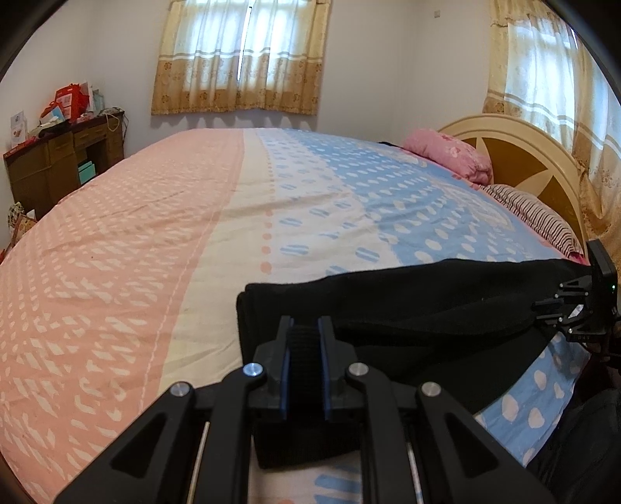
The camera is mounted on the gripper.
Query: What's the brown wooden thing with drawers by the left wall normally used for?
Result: It's a desk, used for working at and storing things.
Query: What is the distance between the camera and the bed near column 155, row 217? Report lengths in cm. Format: JSON
Result: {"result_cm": 26.0}
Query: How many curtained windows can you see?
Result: Two
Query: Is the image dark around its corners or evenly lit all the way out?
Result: Dark at the corners
Query: Compute the norm of the vector from the spot at pixel column 224, row 263 to the bed near column 155, row 217. Report lengths in cm. Format: JSON
Result: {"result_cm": 13.8}
